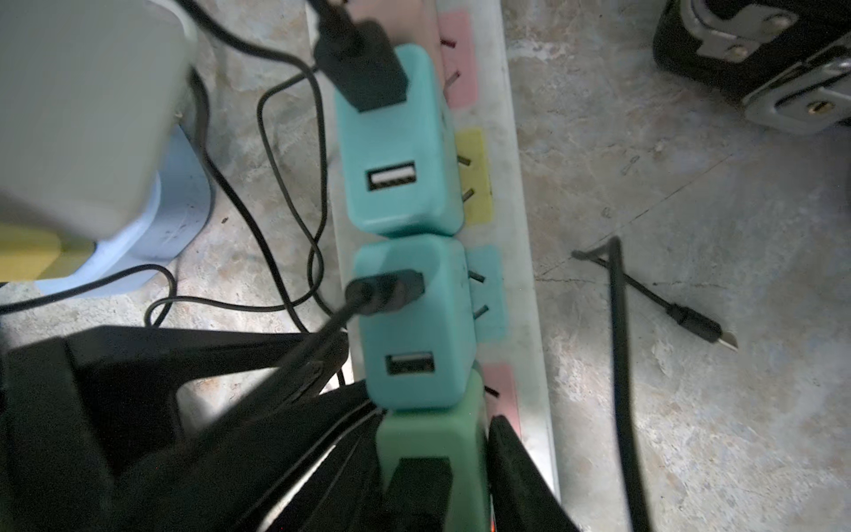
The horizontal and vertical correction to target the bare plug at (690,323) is 11.0 cm to the right and 0.9 cm up.
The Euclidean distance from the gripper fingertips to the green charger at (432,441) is 2.4 cm.
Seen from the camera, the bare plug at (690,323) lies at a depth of 12.9 cm.
